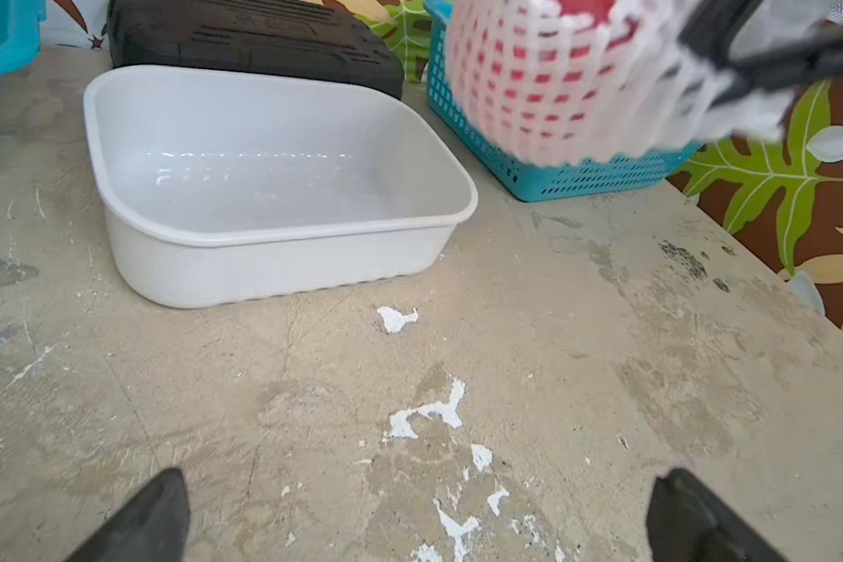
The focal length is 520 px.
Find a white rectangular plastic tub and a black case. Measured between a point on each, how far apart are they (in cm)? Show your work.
White rectangular plastic tub: pixel (270, 186), depth ~ 40.1 cm
Black case: pixel (177, 22), depth ~ 40.3 cm
Offset across the image ~ 13.9 cm
Depth offset = 40.3 - 40.1 = 0.2 cm
Distance = sqrt(offset across the image**2 + depth offset**2) = sqrt(13.9**2 + 0.2**2) = 13.9 cm
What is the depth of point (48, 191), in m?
0.322
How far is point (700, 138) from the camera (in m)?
0.134
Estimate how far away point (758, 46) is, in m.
0.127
